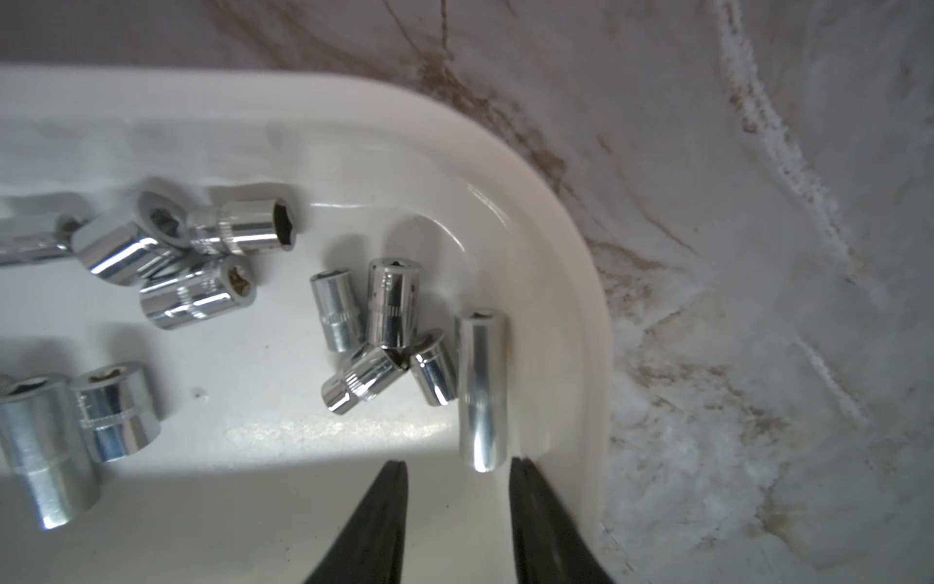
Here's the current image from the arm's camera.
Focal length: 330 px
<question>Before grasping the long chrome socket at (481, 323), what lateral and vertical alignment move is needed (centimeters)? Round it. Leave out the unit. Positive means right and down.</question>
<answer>1, -3</answer>
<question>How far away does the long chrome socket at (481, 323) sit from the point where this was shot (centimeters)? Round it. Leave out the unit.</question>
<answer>11</answer>
